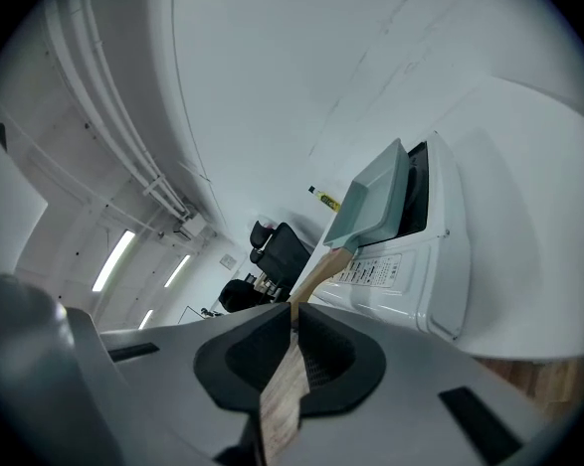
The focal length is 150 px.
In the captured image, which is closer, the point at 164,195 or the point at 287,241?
the point at 287,241

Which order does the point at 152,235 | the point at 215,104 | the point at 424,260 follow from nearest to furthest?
1. the point at 424,260
2. the point at 215,104
3. the point at 152,235

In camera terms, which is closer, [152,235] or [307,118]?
[307,118]

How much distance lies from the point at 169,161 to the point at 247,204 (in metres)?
1.861

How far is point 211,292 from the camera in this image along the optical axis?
448.4 centimetres

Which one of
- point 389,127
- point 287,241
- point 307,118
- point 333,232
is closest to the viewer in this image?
point 333,232

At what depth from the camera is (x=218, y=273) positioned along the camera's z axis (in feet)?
15.768

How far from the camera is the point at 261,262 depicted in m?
2.213

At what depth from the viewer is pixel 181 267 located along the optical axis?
4.273 metres

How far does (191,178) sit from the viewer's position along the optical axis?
2.176 metres

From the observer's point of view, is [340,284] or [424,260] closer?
[424,260]

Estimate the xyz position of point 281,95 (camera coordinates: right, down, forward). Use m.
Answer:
(-0.049, -0.620, 0.533)

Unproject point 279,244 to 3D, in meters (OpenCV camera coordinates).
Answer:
(-0.132, 0.122, 1.516)

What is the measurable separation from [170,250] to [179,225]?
1.567 meters

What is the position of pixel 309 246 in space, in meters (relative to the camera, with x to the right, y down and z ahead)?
(0.220, 0.172, 1.830)

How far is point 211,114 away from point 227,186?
942mm

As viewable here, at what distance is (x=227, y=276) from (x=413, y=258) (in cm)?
548.0

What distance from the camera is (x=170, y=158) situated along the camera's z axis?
1.935 m

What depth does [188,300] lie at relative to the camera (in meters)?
4.167

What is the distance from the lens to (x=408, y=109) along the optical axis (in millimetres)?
338

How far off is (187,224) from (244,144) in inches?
129.77

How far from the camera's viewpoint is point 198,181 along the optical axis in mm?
2105

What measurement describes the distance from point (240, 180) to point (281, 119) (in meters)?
0.887
